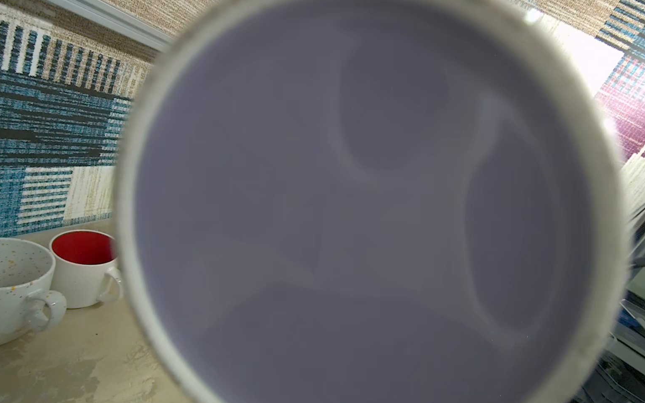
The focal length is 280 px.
Input: When you look at this photo, can you tell me which of the two, pixel (606, 25) or pixel (133, 296), is positioned farther away from the camera that took it?
Output: pixel (606, 25)
Input: Which would the camera see as farther away: pixel (43, 257) or pixel (12, 114)?
Output: pixel (12, 114)
Input: Which sits closer to the camera, pixel (599, 343) or pixel (73, 19), in this frame?
Output: pixel (599, 343)
Input: Depth estimate for pixel (633, 110), please. In meters, please. Round it. Number only.
Output: 0.57
Input: What's the distance between pixel (133, 296) and pixel (606, 25)? In meters, please. Round it. Number only.
Output: 0.88
